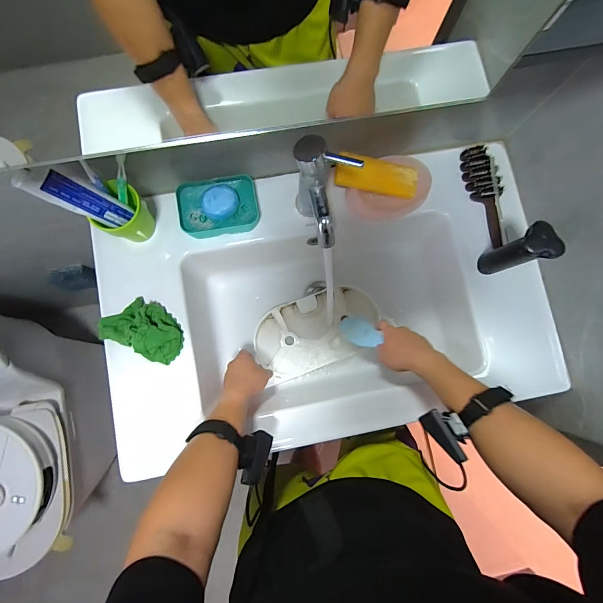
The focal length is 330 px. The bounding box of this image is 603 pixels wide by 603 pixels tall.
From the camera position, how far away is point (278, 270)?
73.9cm

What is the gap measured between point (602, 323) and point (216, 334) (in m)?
0.669

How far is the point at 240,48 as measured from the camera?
67.5 cm

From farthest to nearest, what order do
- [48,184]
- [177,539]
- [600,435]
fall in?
[600,435] > [48,184] > [177,539]

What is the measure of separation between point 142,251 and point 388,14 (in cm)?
54.6

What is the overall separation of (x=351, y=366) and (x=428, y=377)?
229mm

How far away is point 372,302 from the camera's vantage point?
2.329 feet

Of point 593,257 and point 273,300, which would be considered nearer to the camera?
point 593,257

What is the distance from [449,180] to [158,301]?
582 mm

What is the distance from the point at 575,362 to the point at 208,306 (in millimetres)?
683

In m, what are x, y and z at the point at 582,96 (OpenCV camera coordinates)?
(0.397, -0.289, 0.472)

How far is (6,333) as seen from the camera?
36.88 inches

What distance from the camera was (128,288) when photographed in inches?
23.55

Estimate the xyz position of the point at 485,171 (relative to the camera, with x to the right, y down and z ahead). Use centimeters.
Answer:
(34.0, -24.0, 61.7)

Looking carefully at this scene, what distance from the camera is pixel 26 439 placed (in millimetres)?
835

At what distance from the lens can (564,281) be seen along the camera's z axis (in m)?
0.570

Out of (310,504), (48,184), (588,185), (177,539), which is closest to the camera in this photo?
(177,539)

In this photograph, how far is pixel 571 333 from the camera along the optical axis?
0.575 metres

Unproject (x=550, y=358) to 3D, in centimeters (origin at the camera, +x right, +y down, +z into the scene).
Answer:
(44.4, 10.1, 59.6)

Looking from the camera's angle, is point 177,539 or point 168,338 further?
point 168,338

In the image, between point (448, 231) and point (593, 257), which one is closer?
point (593, 257)

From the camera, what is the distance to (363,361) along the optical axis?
2.277 feet

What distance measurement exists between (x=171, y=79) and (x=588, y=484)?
0.756 m
